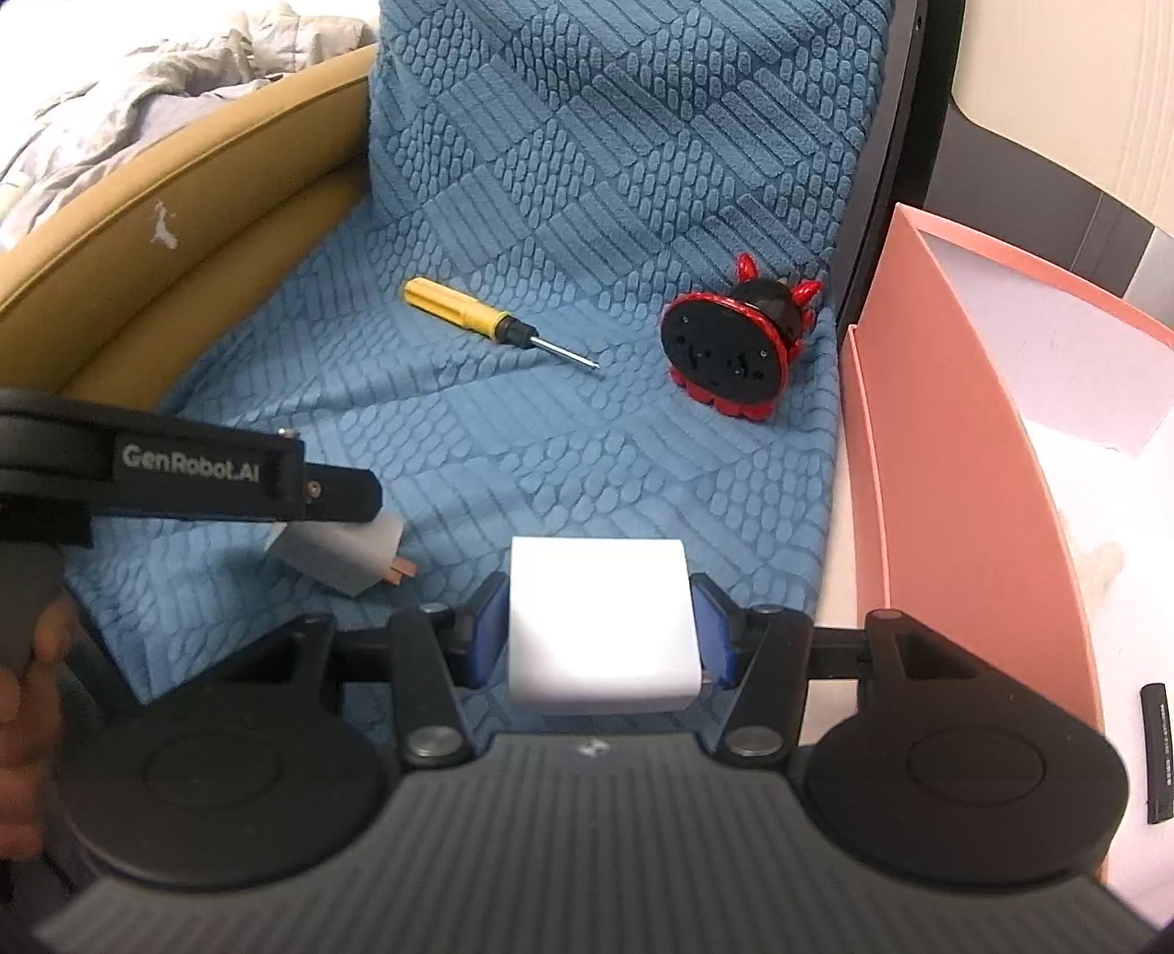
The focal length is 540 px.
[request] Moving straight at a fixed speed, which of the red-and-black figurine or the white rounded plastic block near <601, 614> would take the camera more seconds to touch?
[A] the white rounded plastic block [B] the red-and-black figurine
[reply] [B]
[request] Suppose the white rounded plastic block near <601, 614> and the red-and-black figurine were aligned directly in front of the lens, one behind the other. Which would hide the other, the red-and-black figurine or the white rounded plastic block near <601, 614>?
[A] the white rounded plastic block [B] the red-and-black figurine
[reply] [A]
